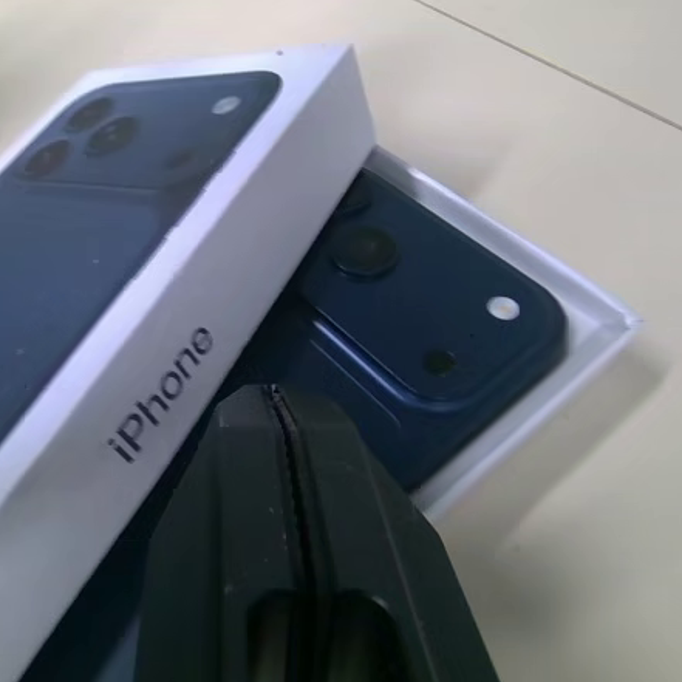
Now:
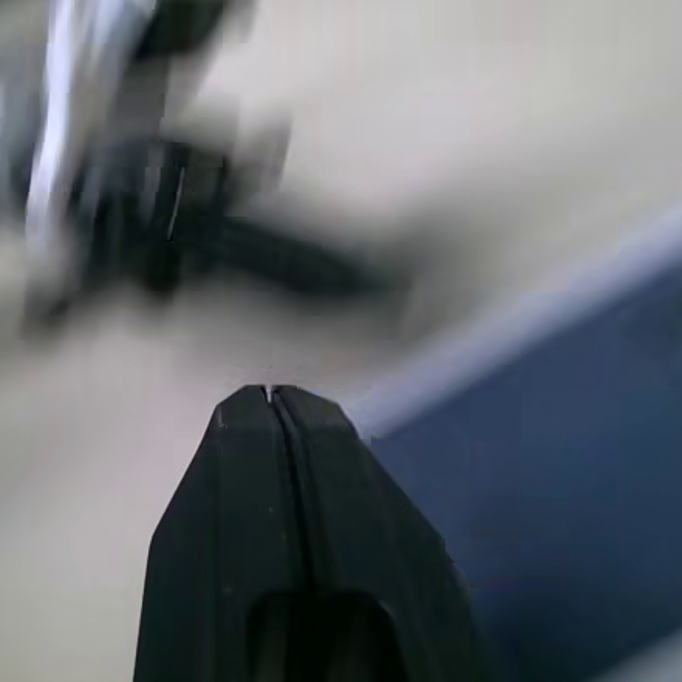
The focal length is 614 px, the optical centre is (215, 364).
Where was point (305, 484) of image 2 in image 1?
on the gripper
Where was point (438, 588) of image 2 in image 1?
on the gripper
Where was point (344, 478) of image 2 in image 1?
on the gripper
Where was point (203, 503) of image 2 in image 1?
on the gripper
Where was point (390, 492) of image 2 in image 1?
on the gripper
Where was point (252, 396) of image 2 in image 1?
on the gripper
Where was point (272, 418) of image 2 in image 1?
on the gripper
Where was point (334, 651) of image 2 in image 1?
on the gripper
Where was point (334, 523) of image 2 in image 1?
on the gripper
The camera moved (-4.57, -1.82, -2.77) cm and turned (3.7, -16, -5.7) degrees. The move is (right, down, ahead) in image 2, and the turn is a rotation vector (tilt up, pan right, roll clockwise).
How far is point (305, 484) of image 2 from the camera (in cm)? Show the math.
In image 1: it moves with the camera, so can't triangulate
Depth ≈ 6.7 cm
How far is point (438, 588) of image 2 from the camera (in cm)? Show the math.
In image 1: it moves with the camera, so can't triangulate
Depth ≈ 6.0 cm
